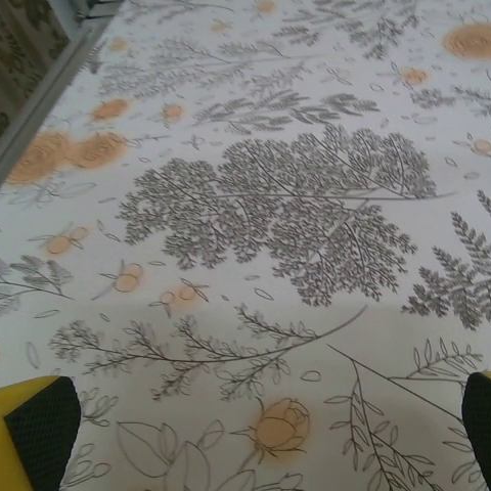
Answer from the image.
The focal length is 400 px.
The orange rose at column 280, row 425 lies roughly 5.3 centimetres from the fingertips.
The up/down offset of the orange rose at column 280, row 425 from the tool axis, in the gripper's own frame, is 4.4 centimetres down.
